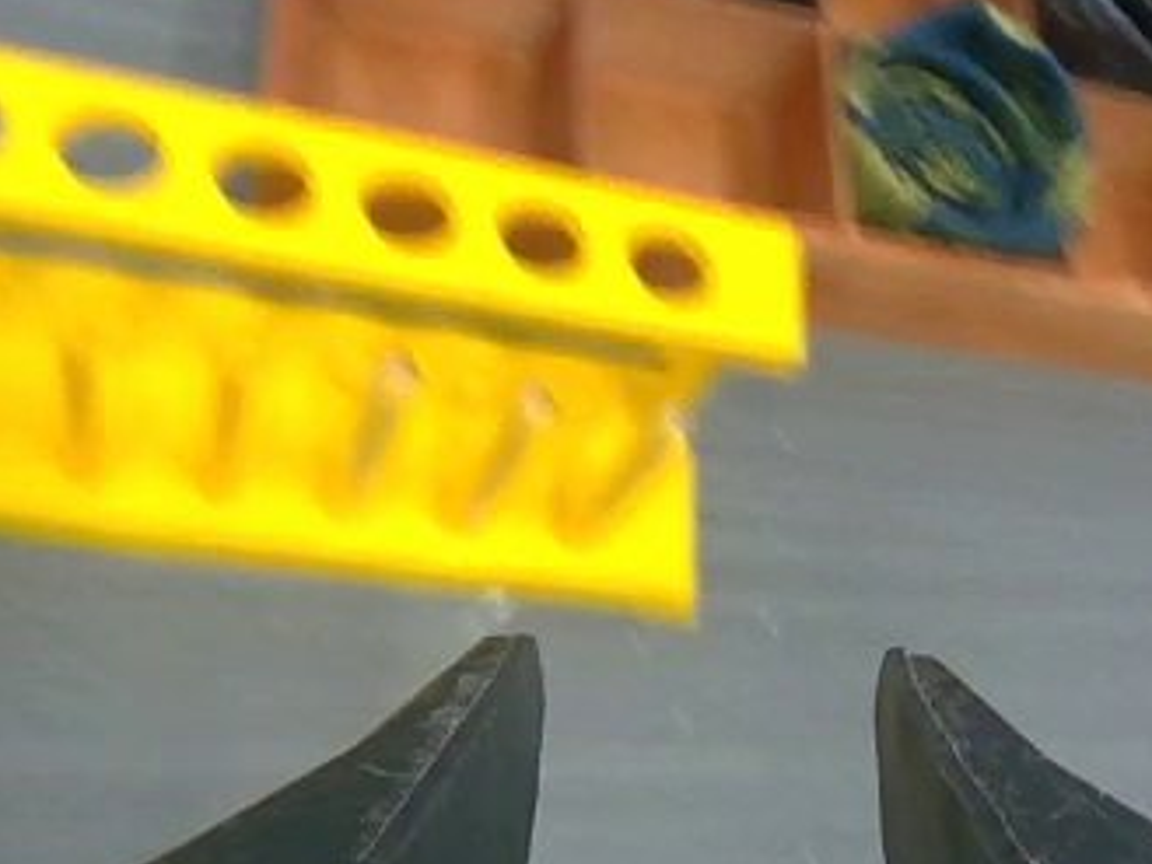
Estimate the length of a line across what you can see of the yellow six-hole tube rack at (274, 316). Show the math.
Physical size: about 11.3 cm
Opposite edges: (198, 553), (294, 112)
Size in pixels = sqrt((294 - 198)^2 + (553 - 112)^2) = 451 px
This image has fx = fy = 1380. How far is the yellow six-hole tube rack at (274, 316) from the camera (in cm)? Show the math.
Depth = focal length * physical size / size in pixels = 1380 * 11.3 / 451 = 34.6 cm
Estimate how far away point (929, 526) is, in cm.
44.8
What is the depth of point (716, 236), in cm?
33.8
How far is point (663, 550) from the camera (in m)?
0.390
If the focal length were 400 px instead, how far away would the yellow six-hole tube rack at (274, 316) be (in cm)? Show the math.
Depth = focal length * physical size / size in pixels = 400 * 11.3 / 451 = 10.0 cm
